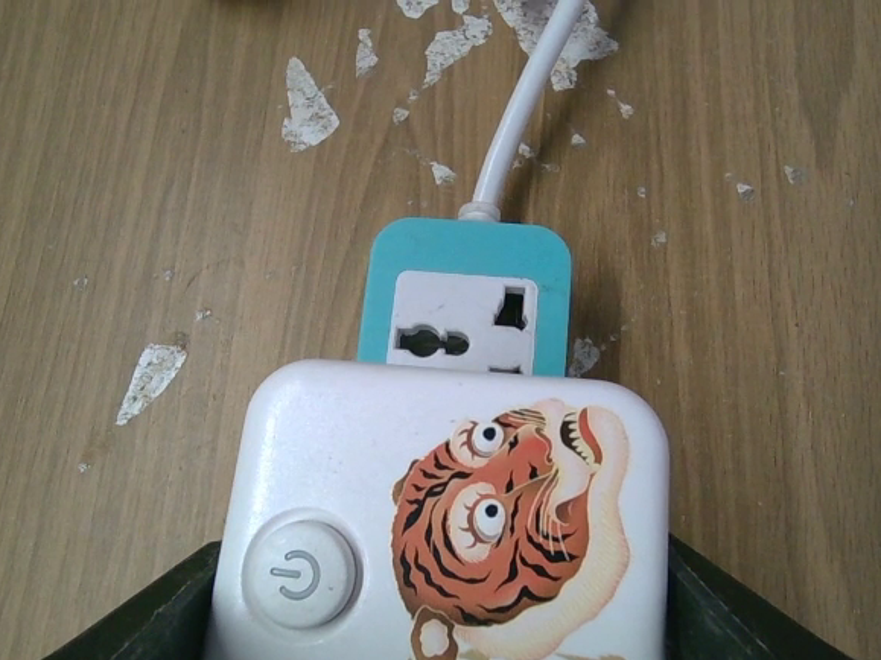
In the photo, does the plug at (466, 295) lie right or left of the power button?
right
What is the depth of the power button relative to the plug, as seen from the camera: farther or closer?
closer
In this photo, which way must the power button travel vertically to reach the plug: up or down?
up
